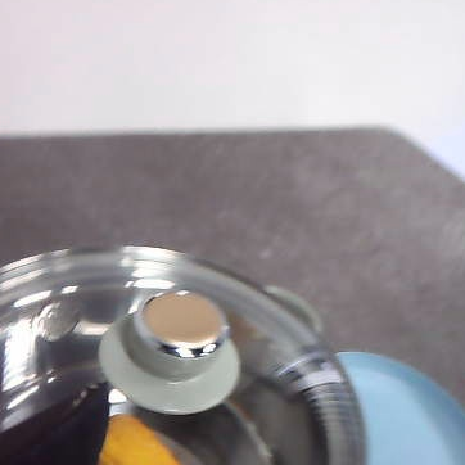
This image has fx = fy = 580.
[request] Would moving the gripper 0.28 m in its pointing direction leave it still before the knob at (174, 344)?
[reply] No
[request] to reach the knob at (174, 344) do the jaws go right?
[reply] No
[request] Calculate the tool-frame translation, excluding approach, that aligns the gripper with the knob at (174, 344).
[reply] Left: 0.063 m, down: 0.054 m
